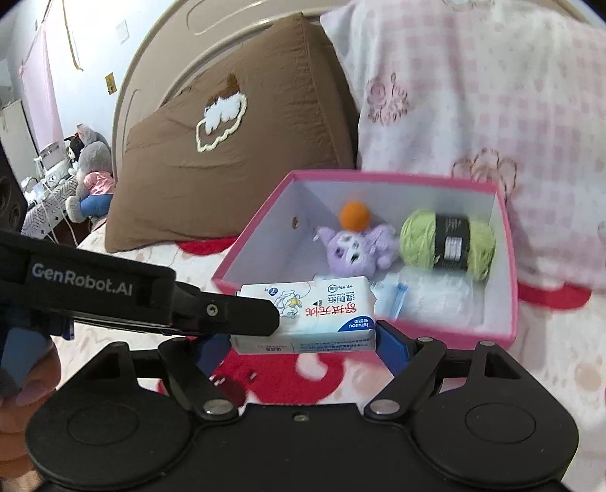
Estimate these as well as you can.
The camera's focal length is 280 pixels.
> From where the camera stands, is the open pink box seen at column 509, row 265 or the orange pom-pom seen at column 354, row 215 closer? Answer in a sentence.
Out of the open pink box seen at column 509, row 265 and the orange pom-pom seen at column 354, row 215, closest to the camera is the open pink box.
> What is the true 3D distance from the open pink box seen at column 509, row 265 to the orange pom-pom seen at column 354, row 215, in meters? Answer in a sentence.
Going straight from the open pink box seen at column 509, row 265 to the orange pom-pom seen at column 354, row 215 covers 0.215 m.
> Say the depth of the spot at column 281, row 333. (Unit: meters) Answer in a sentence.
The spot at column 281, row 333 appears at a camera distance of 0.122 m.
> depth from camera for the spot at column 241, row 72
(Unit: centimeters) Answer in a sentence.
The spot at column 241, row 72 sits 39.0 cm from the camera.
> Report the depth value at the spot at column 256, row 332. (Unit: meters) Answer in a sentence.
From the viewpoint of this photo, the spot at column 256, row 332 is 0.106 m away.
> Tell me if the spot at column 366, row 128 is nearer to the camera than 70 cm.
Yes
